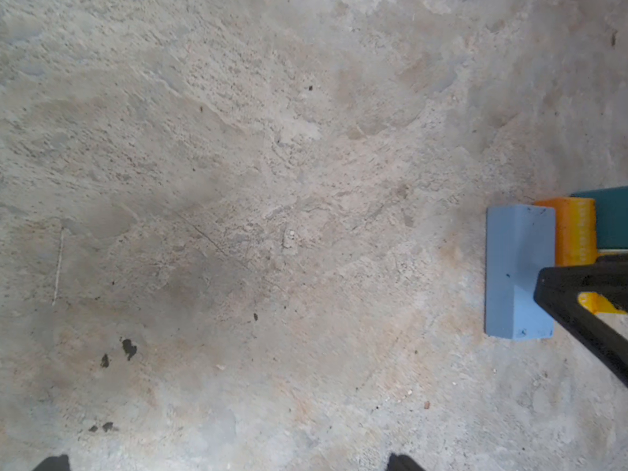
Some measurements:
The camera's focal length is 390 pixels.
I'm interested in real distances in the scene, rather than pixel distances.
distance from pixel (x=625, y=232) to pixel (x=483, y=119) is roughly 9 centimeters
Out of pixel (x=391, y=201) and pixel (x=198, y=275), the one further from the camera is pixel (x=391, y=201).
Given pixel (x=85, y=169) and pixel (x=360, y=443), the farther one from the lens is pixel (x=360, y=443).
The range from the camera to pixel (x=483, y=119) is 22 centimeters.
The distance between the lens and pixel (x=246, y=433) is 15 centimeters.
From the lens, pixel (x=625, y=232) is about 24 centimeters away.
The actual distance between pixel (x=85, y=169) and pixel (x=360, y=443) is close to 16 centimeters.
